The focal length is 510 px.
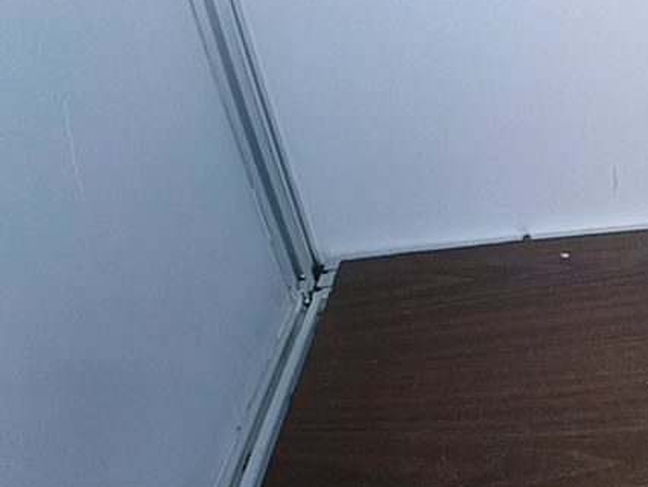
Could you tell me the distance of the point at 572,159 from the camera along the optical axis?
16.58 inches

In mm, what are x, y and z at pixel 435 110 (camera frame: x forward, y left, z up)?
(437, -97, 119)

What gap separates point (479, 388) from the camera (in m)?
0.295

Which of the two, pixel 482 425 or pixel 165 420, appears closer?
pixel 482 425

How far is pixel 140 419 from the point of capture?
0.272m

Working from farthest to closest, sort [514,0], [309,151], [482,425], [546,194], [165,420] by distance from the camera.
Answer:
[309,151] > [546,194] > [514,0] > [165,420] > [482,425]

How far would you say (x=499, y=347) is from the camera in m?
0.322

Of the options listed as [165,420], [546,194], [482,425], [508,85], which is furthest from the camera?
[546,194]

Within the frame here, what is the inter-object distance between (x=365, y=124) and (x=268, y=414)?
26.9 centimetres

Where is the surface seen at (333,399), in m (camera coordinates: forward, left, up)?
(0.325, -0.006, -0.102)

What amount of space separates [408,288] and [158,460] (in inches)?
9.34

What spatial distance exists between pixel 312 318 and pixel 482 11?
29.6cm

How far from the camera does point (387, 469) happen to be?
0.261 m

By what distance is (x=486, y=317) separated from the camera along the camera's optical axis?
1.164 feet

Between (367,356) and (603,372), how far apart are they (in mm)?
162

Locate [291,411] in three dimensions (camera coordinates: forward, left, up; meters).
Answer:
(0.324, 0.023, -0.110)

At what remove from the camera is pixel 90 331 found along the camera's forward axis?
0.827ft

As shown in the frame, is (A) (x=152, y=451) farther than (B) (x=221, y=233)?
No

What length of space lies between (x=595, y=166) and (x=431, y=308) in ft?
0.680

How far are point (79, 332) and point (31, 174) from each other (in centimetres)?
8.4

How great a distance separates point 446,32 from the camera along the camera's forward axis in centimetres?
40.4

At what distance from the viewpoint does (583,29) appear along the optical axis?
1.211 feet
